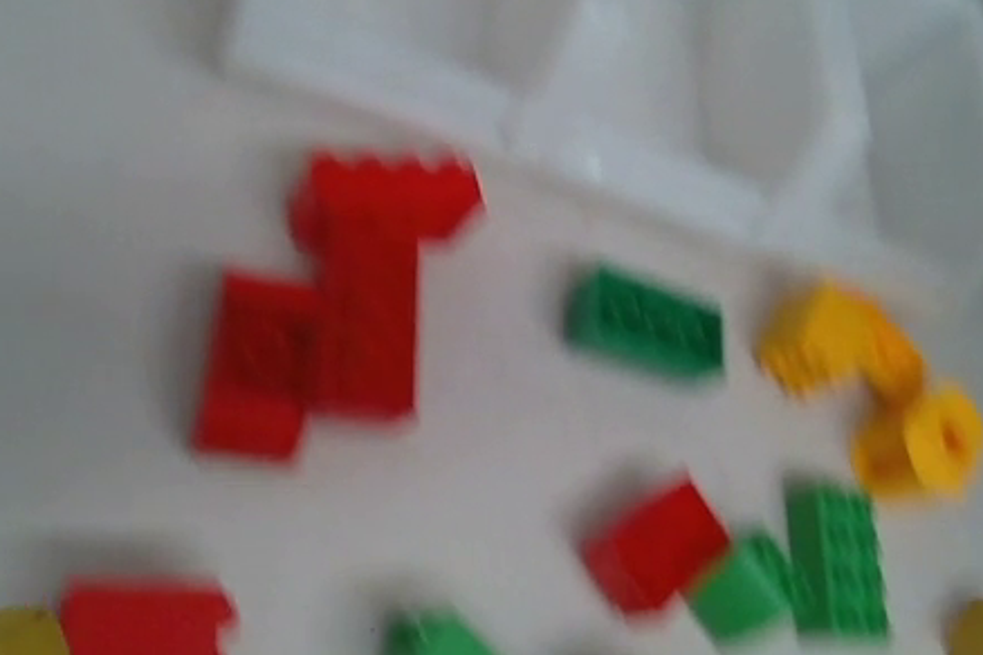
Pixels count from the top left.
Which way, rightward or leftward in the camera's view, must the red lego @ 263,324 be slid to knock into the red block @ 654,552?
rightward

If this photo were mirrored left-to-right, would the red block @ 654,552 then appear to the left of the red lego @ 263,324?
yes

